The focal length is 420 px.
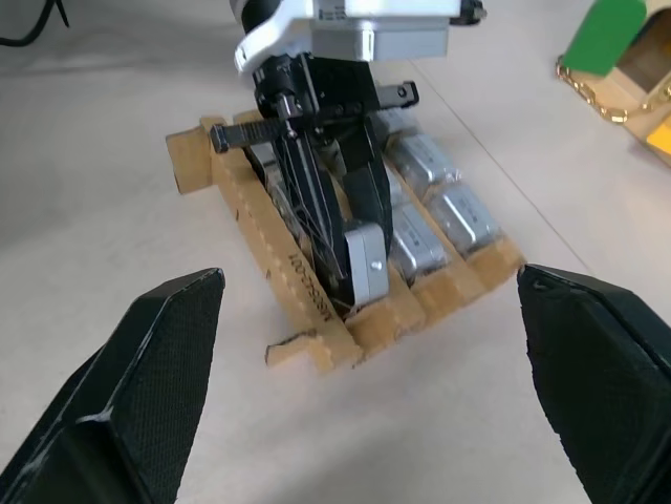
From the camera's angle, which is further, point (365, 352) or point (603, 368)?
point (365, 352)

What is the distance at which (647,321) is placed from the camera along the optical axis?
0.065 m

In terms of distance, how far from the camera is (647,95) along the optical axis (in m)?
0.384

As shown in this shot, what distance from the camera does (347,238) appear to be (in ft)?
0.677

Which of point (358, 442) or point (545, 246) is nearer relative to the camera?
point (358, 442)

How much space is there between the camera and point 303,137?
198 millimetres

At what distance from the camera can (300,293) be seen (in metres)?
0.225

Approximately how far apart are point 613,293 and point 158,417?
7.9 cm

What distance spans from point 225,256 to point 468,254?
15.4 cm

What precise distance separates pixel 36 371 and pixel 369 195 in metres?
0.203

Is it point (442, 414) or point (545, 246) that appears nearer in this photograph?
point (442, 414)

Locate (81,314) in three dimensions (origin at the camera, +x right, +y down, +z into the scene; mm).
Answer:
(-144, 38, 240)

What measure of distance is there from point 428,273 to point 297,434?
11.5 centimetres

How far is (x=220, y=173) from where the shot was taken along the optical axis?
270 mm

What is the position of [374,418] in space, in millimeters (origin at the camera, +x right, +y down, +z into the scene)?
(26, 97, 238)

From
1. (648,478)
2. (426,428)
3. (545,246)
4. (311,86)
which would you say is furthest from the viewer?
(545,246)

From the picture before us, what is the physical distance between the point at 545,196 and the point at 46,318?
14.91 inches

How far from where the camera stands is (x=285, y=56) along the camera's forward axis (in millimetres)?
187

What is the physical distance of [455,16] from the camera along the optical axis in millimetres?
158

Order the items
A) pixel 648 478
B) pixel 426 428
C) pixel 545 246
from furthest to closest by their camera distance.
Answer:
pixel 545 246, pixel 426 428, pixel 648 478

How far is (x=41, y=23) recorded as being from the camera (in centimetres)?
33.4

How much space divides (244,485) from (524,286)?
7.20 inches

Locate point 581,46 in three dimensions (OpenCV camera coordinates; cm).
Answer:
(23.8, -19.2, 39.0)
